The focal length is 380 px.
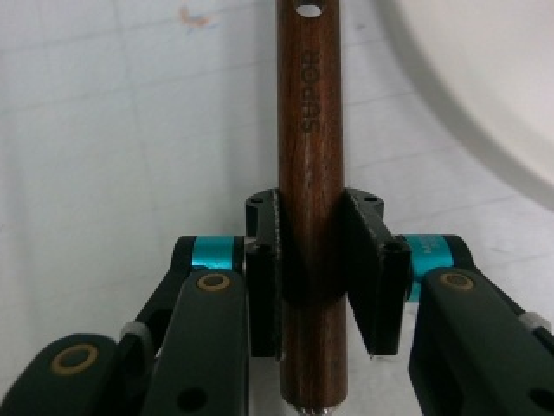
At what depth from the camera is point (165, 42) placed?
0.12 m

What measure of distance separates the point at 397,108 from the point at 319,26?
0.04 metres

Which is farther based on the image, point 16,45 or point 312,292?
point 16,45

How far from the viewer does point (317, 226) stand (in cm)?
8.8

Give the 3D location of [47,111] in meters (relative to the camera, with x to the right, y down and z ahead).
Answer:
(-0.072, -0.030, 0.117)

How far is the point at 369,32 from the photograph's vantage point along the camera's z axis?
0.12 m

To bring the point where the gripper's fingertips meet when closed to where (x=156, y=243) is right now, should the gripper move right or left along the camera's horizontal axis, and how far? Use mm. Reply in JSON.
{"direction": "left", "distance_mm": 44}

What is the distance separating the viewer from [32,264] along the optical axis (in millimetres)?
112

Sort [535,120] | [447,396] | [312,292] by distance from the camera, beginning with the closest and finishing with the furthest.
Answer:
[447,396] → [312,292] → [535,120]

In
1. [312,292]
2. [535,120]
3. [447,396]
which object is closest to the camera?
[447,396]

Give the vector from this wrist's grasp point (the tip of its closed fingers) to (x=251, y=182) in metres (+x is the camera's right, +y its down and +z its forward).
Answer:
(-0.015, -0.014, 0.005)

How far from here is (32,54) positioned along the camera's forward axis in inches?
4.68

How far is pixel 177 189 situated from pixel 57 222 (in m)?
0.04

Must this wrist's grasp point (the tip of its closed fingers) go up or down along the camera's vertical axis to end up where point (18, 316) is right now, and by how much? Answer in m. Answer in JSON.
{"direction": "down", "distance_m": 0.026}

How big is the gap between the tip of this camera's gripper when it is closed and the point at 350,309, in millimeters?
27

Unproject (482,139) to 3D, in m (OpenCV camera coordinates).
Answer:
(0.062, -0.021, 0.113)

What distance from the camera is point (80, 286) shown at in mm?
112

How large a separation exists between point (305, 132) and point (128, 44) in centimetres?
7.2

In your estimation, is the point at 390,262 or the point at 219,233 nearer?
the point at 390,262

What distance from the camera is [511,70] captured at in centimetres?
11.3

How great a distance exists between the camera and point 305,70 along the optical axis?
9.1 centimetres

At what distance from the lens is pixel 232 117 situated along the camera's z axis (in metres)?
0.12

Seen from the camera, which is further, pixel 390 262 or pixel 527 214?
pixel 527 214

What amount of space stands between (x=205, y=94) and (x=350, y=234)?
0.07 metres

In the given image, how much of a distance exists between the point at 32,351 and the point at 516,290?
0.15 m

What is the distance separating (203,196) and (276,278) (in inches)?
2.10

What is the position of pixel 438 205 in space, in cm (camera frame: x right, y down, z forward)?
(5.1, -0.1, 11.9)
